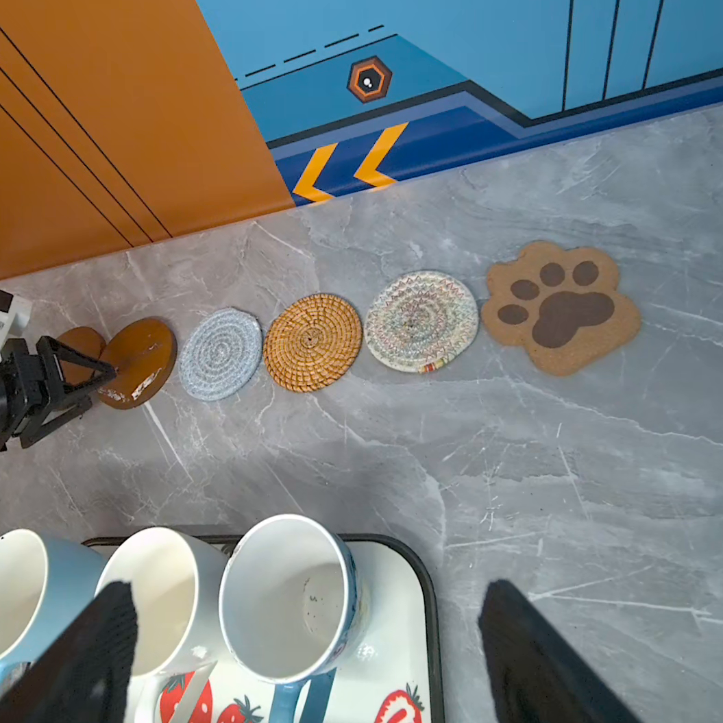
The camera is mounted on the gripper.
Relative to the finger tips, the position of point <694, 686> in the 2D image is lower.
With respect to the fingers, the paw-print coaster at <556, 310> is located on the right.
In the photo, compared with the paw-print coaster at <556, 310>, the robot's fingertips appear lower.
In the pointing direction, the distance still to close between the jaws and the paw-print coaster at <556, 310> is 0.301 metres.
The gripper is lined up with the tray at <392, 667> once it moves 0.056 metres right and 0.243 metres down.
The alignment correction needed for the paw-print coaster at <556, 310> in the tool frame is 0.212 metres right and 0.068 metres down.
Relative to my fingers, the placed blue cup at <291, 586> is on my left.
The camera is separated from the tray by 0.318 metres.
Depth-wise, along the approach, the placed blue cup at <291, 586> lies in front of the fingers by 0.166 metres.
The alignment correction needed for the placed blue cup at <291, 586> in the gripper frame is 0.014 metres left and 0.217 metres down.
